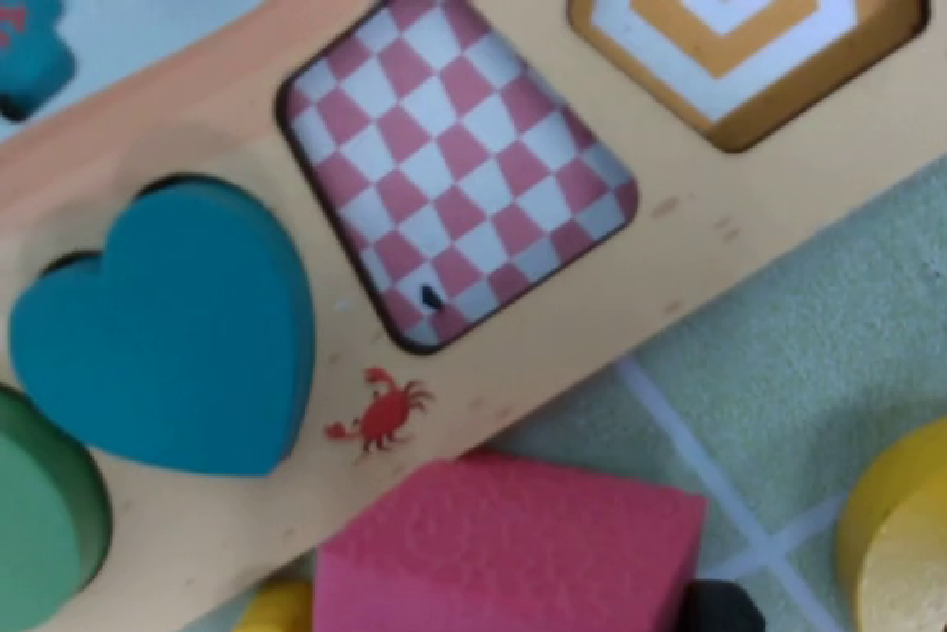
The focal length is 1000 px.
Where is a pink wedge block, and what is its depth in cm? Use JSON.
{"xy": [494, 624], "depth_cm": 9.4}
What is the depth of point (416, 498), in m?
0.114
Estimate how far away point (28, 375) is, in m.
0.120
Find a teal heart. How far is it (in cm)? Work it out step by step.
Position in the image: (166, 345)
Edge pixels: (78, 438), (298, 256)
Apparent span = √((298 − 78)² + (438 − 256)²) = 286 px
Actual span ≈ 3.6 cm
Depth = focal length × actual span / apparent span = 1000 × 3.6 / 286 = 12.6 cm
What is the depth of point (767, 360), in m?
0.123
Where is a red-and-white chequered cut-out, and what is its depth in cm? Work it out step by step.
Position in the image: (462, 183)
Edge pixels: (339, 226), (544, 87)
Apparent span = √((544 − 339)² + (226 − 87)²) = 248 px
Actual span ≈ 2.9 cm
Depth = focal length × actual span / apparent span = 1000 × 2.9 / 248 = 11.7 cm
